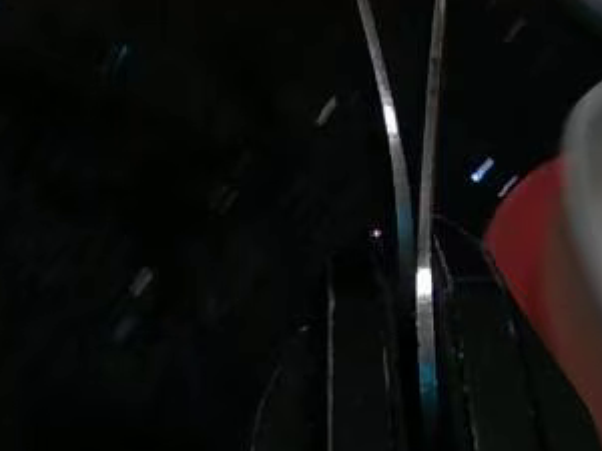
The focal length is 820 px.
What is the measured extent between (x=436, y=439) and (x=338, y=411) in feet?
0.04

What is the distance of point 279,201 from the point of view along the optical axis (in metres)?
0.23

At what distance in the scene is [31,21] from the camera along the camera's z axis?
225 mm

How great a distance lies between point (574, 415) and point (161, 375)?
4.64 inches

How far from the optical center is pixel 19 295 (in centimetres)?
17.5

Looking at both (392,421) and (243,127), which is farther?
(243,127)

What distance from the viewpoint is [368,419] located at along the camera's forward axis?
74 millimetres

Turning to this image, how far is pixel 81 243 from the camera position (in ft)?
0.62

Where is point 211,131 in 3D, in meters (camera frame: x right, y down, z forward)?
(-0.026, -0.027, 0.233)

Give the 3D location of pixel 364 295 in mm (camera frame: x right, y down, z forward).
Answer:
(7, 7, 87)

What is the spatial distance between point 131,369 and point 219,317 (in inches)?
1.05

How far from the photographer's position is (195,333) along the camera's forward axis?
0.19 meters

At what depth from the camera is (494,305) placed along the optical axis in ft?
0.28

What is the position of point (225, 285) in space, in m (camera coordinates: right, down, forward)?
(-0.018, 0.014, 0.203)

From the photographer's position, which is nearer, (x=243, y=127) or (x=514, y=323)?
(x=514, y=323)

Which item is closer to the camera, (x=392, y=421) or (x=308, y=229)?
(x=392, y=421)

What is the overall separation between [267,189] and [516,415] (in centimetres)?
16.1

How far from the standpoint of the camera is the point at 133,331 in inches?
7.21

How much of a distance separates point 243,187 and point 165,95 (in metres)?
0.04

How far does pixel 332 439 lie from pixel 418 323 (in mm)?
22

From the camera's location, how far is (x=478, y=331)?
0.08 metres
